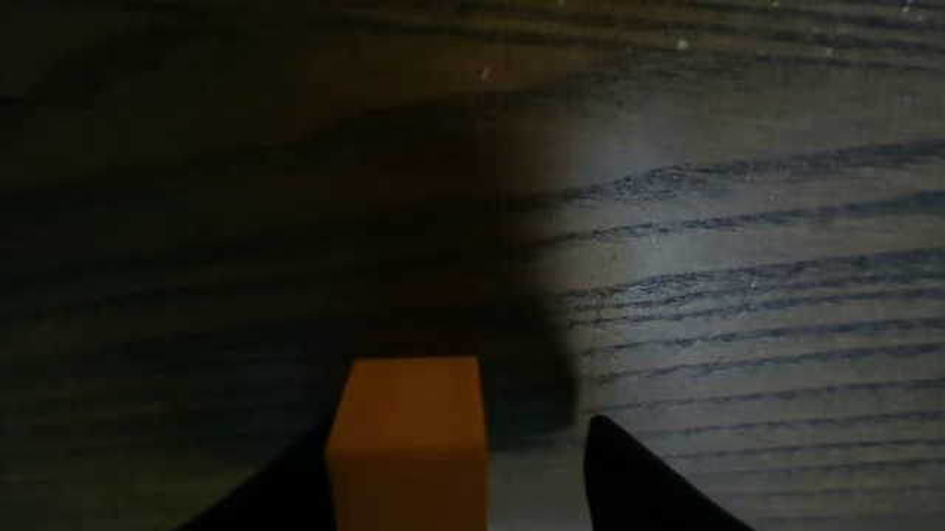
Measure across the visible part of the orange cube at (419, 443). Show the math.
True size ≈ 2.3 cm
Edges: (328, 443), (486, 443)
Apparent size = 486 − 328 = 158 px
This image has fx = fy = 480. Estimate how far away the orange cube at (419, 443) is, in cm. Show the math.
Distance = focal length × true size / apparent size = 480 × 2.3 / 158 = 7.0 cm
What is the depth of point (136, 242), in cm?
8.7
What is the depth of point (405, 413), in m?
0.077
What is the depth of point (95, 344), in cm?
9.4
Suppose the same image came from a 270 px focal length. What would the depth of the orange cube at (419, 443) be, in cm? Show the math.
Distance = focal length × true size / apparent size = 270 × 2.3 / 158 = 3.9 cm
